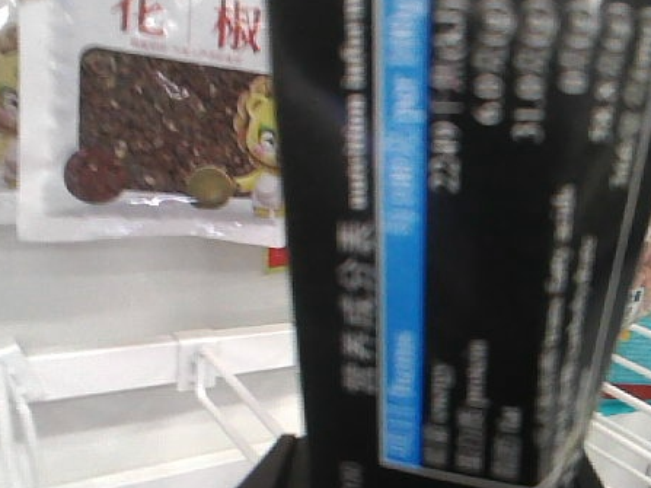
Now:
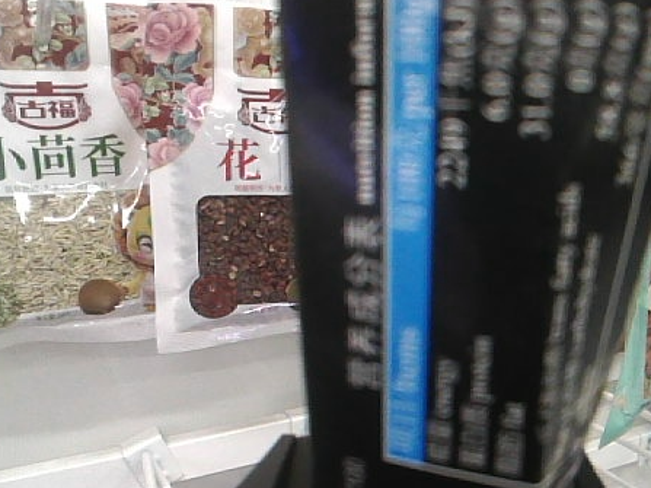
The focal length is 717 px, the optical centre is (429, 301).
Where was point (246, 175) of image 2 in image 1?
[147, 28]
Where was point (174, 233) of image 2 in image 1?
[47, 89]
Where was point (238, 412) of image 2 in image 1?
[114, 328]
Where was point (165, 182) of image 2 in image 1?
[40, 20]
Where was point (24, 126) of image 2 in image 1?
out of view
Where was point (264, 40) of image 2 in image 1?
out of view
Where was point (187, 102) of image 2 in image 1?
out of view
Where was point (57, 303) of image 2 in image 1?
out of view
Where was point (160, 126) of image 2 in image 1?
out of view
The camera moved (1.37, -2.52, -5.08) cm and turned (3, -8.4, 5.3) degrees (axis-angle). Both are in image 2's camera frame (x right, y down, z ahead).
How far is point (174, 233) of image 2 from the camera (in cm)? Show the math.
In image 1: (47, 89)
Lens distortion: small
Corrected for the turn = (47, 89) rotated by (-3, 8.4, -5.3) degrees = (162, 170)
Disparity in y = 170 - 233 = -63 px
Pixels from centre = 170 - 301 = -131 px
Depth = (focal length * move down - pixels from centre * move ahead) / disparity = (717 * (-2.52) - (-131) * (-5.08)) / (-63) = (-1806.84 - 665.48) / (-63) = -2472.32 / (-63) = 39.2 cm
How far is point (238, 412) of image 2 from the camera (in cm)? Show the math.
In image 1: (114, 328)
Lens distortion: small
Corrected for the turn = (114, 328) rotated by (-3, 8.4, -5.3) degrees = (237, 386)
Disparity in y = 386 - 412 = -26 px
Pixels from centre = 386 - 301 = 85 px
Depth = (focal length * move down - pixels from centre * move ahead) / disparity = (717 * (-2.52) - 85 * (-5.08)) / (-26) = (-1806.84 - (-431.8)) / (-26) = -1375.04 / (-26) = 52.9 cm
